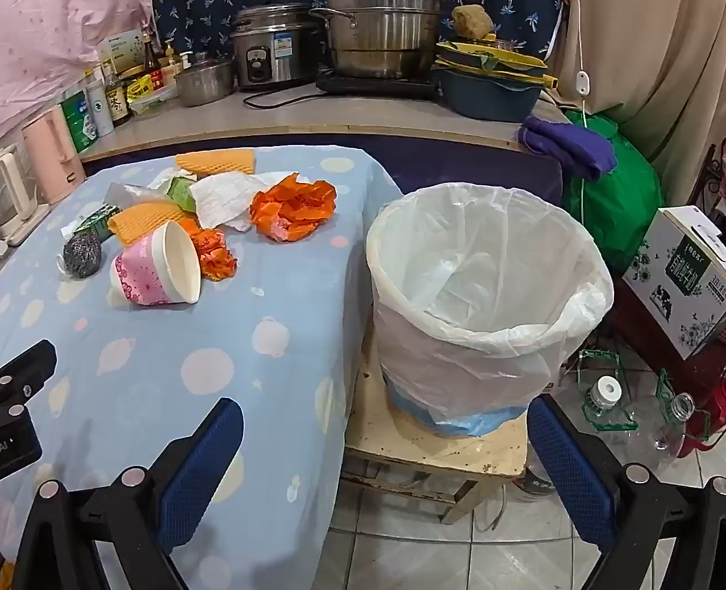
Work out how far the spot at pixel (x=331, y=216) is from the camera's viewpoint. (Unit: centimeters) 42.1 centimeters
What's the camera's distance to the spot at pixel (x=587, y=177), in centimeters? 48.6 centimeters
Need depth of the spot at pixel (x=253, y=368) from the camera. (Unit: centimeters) 27.4 centimeters
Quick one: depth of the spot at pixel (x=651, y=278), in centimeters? 59.4 centimeters
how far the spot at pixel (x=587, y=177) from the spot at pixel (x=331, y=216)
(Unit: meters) 0.434 meters
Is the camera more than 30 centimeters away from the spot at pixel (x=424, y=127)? yes
